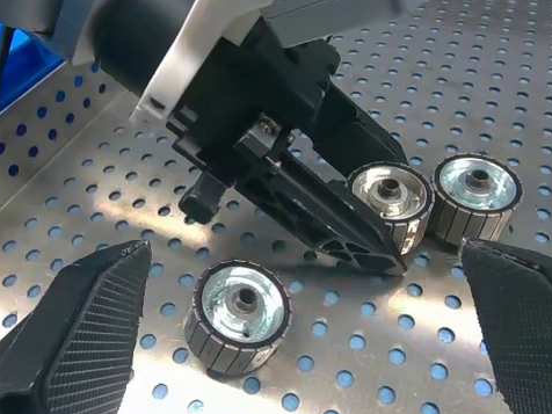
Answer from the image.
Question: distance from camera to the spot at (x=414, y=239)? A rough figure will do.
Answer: Approximately 20 centimeters.

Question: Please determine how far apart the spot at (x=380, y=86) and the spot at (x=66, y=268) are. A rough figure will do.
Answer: It comes to 26 centimeters.

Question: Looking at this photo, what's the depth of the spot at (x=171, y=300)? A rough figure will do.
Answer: I'd estimate 20 centimeters.

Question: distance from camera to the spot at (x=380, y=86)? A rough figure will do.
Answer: Roughly 30 centimeters from the viewpoint.

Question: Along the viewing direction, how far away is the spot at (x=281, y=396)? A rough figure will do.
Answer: The spot at (x=281, y=396) sits about 17 centimeters away.

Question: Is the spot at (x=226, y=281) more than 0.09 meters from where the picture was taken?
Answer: Yes.

